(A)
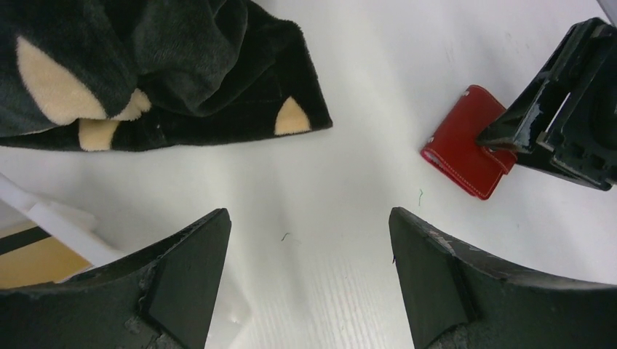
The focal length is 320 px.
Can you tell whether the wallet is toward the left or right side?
right
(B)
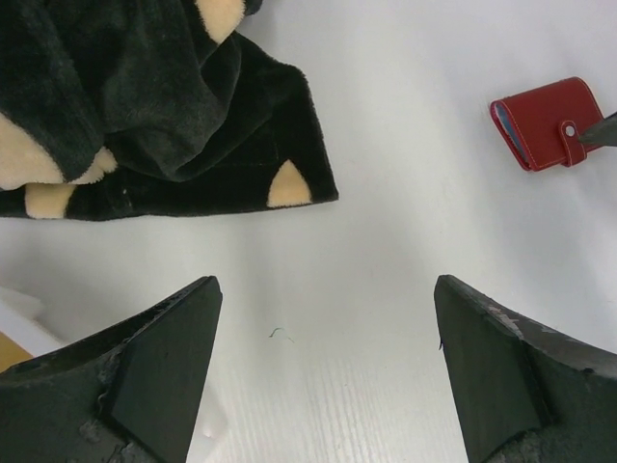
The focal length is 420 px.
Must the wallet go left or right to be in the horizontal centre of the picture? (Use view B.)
left
